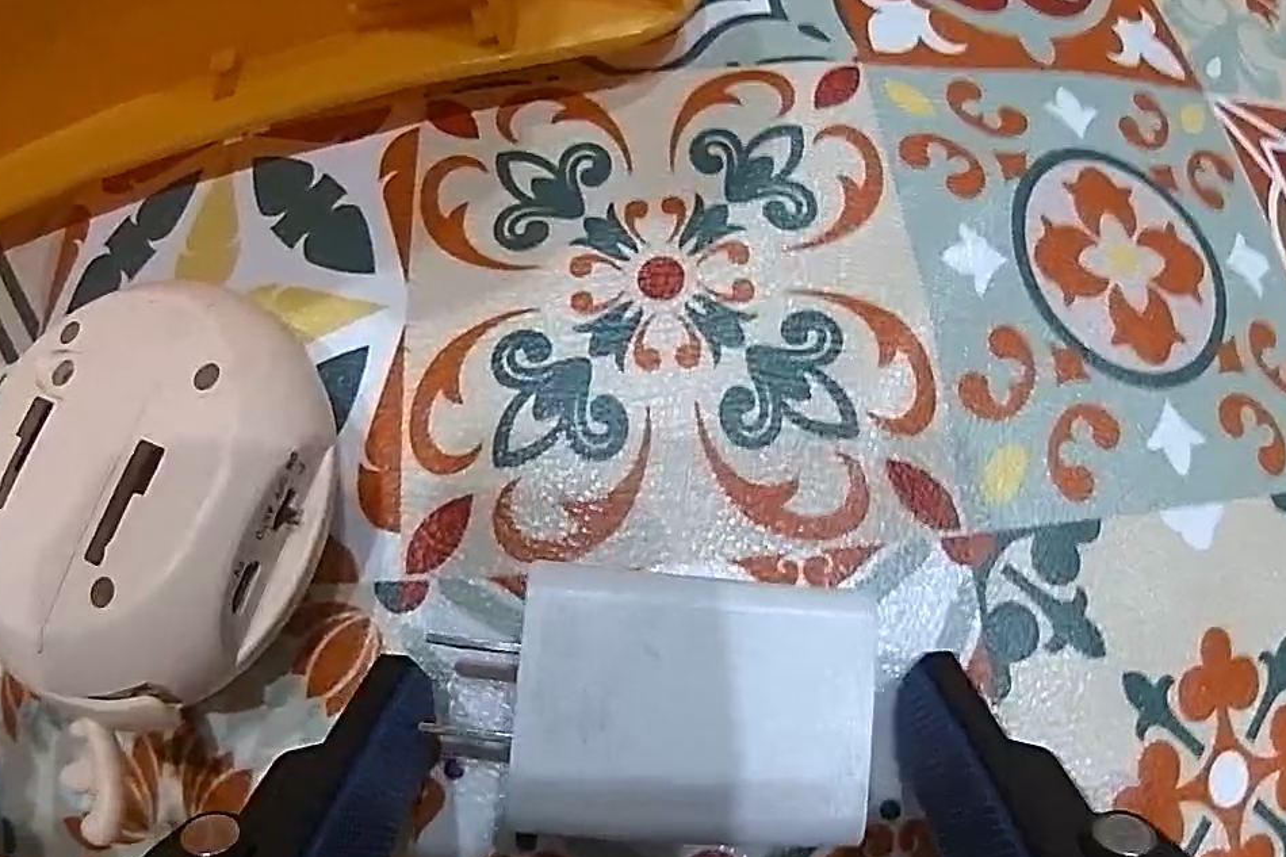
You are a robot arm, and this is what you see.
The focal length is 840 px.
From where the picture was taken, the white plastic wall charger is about 101 mm away.
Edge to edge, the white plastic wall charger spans 46 mm.
